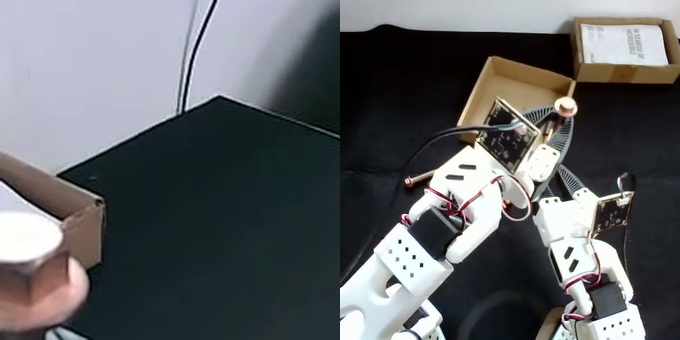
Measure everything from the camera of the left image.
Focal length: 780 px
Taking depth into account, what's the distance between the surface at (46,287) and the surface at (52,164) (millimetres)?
609 mm.
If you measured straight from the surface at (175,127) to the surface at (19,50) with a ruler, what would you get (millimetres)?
204 mm.
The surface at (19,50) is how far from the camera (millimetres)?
631 mm.
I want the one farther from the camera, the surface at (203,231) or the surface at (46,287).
The surface at (203,231).
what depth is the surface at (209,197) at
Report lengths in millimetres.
667 mm.
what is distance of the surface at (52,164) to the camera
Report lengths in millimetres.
714 mm.
